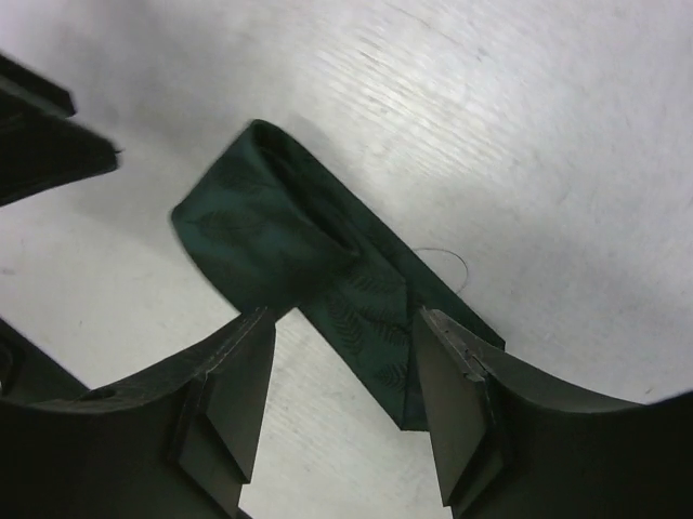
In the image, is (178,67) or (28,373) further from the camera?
(28,373)

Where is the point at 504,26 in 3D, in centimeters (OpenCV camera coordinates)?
(7.6, -11.0, 20.1)

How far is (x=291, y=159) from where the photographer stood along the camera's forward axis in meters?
0.229

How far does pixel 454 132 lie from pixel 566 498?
0.187m

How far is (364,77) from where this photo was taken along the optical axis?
22.1 cm

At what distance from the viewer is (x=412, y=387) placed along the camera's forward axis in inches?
9.33

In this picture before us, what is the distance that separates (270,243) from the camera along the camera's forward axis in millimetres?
192

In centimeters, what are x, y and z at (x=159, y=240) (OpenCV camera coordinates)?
(-11.8, -1.1, 27.2)

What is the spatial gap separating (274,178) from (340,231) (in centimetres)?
5.5

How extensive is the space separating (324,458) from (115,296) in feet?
0.578

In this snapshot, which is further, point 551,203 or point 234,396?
point 551,203

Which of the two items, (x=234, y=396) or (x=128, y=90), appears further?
(x=128, y=90)

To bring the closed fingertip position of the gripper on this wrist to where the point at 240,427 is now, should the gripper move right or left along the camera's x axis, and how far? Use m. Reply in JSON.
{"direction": "left", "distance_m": 0.023}

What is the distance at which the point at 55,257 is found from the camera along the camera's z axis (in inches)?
11.68

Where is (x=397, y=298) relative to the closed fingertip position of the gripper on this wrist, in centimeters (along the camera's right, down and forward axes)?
(3.2, 0.3, 7.9)

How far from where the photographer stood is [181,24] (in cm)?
24.3

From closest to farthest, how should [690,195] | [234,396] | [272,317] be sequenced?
1. [234,396]
2. [272,317]
3. [690,195]

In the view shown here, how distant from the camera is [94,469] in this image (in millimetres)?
51

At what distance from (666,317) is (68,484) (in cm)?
24.2

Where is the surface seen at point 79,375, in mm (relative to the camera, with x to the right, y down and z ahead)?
(-194, 86, 309)

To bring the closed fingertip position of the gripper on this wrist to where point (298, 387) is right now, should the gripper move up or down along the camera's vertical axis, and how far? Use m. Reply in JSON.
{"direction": "down", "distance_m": 0.061}

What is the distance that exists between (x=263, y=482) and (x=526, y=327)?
0.644 feet

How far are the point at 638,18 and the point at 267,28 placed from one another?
0.178 m

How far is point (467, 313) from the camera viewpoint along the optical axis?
0.222 metres

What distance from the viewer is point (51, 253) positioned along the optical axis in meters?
0.297

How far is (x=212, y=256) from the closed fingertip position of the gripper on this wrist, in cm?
7.9

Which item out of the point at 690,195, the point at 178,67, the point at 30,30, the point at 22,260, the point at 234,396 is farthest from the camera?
the point at 22,260
